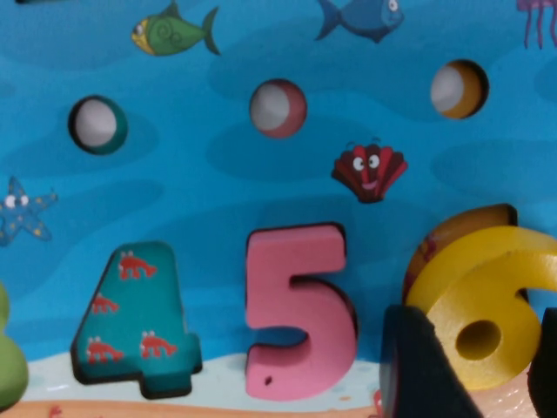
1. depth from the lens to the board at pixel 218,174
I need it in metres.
0.121 metres
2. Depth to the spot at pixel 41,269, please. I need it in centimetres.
12.4 centimetres
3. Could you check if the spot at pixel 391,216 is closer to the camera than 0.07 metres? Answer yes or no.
No
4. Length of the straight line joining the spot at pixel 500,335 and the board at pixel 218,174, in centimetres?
7.3 centimetres
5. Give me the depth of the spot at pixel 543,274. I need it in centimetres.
11.7 centimetres
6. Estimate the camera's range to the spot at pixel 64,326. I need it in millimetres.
127 millimetres
